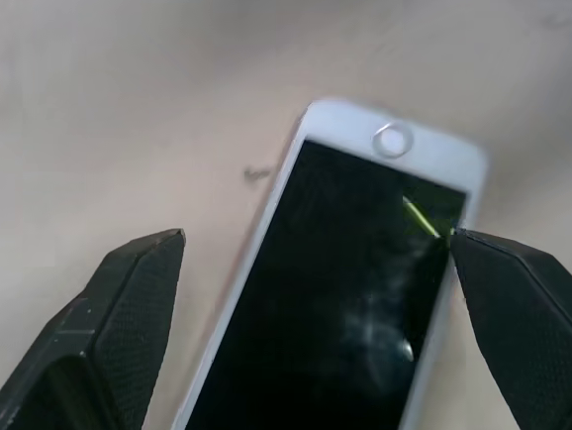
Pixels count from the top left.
Prompt: what is distance of point [529, 323] to the camera
A) 6.9 cm B) 4.0 cm
Response: A

Prompt: What distance is point [480, 206] from the camera at?
A) 22.4 cm B) 16.0 cm C) 31.4 cm D) 11.4 cm
Response: D

Prompt: At what distance from the camera does point [423, 384] appear?
A) 10.1 cm B) 18.4 cm
Response: A

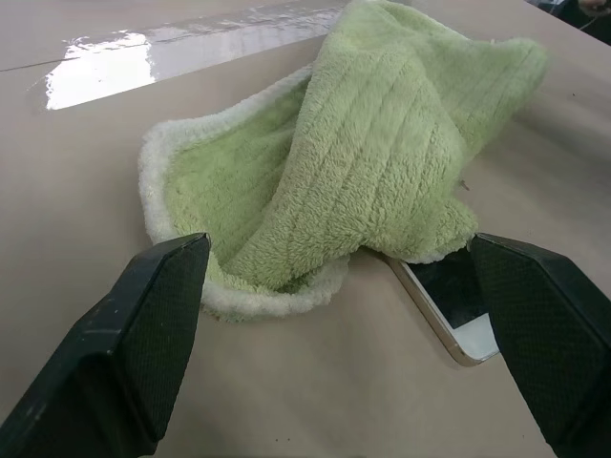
Prompt: what is distance of point [279, 336] to the camera
A) 3.3 cm B) 8.3 cm C) 5.2 cm D) 13.1 cm
Response: D

Prompt: What distance is point [318, 148] from the camera at?
A) 13.2 cm B) 8.1 cm C) 35.3 cm D) 21.6 cm
Response: A

Prompt: At what distance from the camera does point [558, 163] appear?
A) 39.2 cm B) 24.6 cm
Response: B

